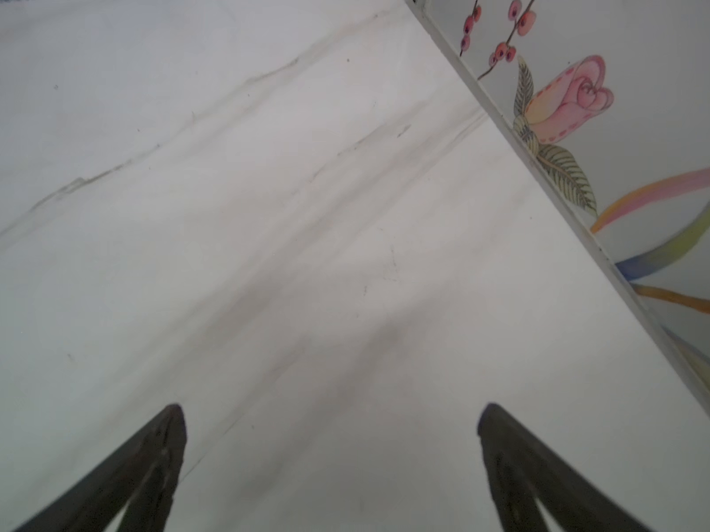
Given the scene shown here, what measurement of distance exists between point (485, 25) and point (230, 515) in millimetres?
407

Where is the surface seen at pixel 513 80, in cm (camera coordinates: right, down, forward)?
(14.8, -16.5, 28.7)

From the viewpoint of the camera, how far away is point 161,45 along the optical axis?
225 millimetres

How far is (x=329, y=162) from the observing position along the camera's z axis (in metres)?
0.196

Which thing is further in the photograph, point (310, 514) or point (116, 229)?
point (116, 229)

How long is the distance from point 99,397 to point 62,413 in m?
0.015

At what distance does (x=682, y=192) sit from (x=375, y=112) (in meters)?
0.201

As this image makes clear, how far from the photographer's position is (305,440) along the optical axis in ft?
0.437

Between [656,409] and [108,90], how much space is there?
1.243 feet

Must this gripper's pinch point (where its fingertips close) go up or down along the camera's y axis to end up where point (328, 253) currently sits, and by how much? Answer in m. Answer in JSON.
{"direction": "up", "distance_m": 0.053}

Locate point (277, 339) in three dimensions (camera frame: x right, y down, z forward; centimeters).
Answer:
(-4.0, 3.4, 14.8)

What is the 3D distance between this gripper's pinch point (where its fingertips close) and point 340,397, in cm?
4.7

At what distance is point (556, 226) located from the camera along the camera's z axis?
19.7 cm

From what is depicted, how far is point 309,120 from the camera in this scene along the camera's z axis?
0.210 m

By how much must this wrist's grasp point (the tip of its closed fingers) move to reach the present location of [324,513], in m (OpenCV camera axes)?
(-0.004, 0.048, 0.028)

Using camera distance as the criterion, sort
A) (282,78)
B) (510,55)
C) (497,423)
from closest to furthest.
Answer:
(497,423), (282,78), (510,55)

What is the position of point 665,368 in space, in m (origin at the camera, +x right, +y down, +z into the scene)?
(0.158, 0.049, 0.169)

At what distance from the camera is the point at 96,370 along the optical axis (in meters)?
0.131

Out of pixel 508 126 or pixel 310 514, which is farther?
pixel 508 126

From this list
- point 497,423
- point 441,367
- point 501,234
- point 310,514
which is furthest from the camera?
point 501,234

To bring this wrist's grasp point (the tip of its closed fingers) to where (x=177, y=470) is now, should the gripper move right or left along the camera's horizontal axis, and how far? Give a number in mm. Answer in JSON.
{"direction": "left", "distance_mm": 45}

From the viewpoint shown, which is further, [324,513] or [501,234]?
[501,234]

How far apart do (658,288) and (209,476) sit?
301 mm

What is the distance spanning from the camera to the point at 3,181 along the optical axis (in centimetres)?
16.1

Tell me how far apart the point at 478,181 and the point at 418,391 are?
0.440 feet

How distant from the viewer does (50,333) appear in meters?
0.134

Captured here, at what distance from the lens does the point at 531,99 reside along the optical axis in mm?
276
